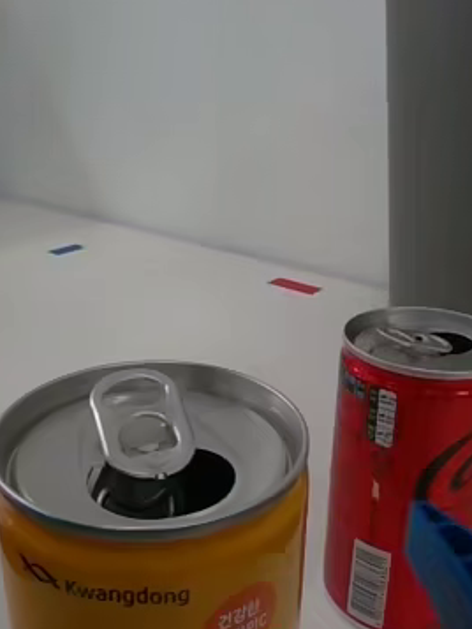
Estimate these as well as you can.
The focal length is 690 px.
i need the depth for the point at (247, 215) roughly 68.5 cm
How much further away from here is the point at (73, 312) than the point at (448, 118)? roughly 21.3 cm
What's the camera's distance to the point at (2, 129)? roughly 90.2 cm
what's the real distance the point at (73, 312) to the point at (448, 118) roughly 32.1 cm
